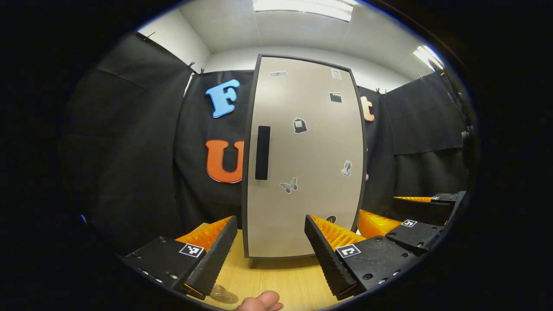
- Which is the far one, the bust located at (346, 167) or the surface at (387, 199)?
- the surface at (387, 199)
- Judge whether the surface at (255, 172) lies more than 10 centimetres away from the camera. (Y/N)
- Y
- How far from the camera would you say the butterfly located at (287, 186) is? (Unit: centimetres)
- 35.8 centimetres
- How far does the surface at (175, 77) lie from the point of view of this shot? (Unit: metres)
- 0.647 metres
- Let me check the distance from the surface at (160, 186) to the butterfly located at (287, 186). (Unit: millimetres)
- 799 millimetres
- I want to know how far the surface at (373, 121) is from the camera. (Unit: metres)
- 0.895 metres
